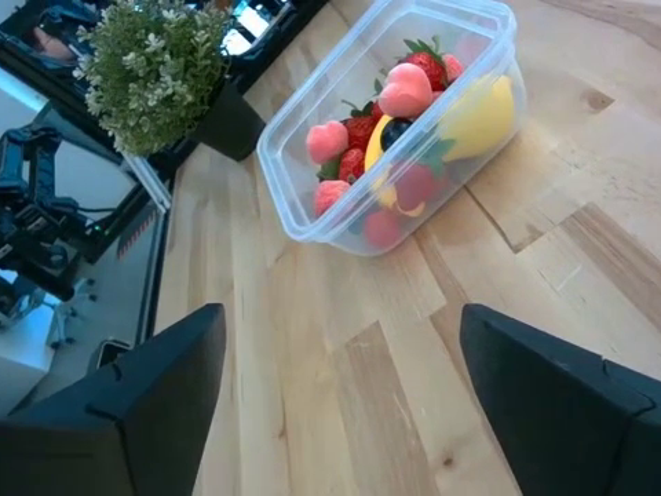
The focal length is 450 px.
Question: Pixel 464,21 or pixel 623,228: which one is nearer the camera? Reply in plain English.
Answer: It's pixel 623,228.

Question: distance camera pixel 243,112
In m, please. Reply in plain English.
Answer: The depth is 0.56m.

Question: depth of pixel 281,369
In m, please. Reply in plain English.
Answer: Estimated at 0.33m.

Question: How far from pixel 493,453 is pixel 623,228 in m? Reply in plain English.
Answer: Somewhere around 0.12m.

Question: Tell me the distance from the camera to pixel 493,453. In m, please. Reply in plain English.
Answer: It's roughly 0.20m from the lens.

Question: If I'm looking through this camera, how far away is pixel 331,429 in m? Reply in plain English.
Answer: About 0.27m from the camera.

Question: Pixel 183,155 is how far from the camera in m? Reply in plain English.
Answer: Pixel 183,155 sits about 0.78m away.

Question: How far is pixel 183,155 from pixel 464,21 in m? Reply in plain English.
Answer: My estimate is 0.61m.

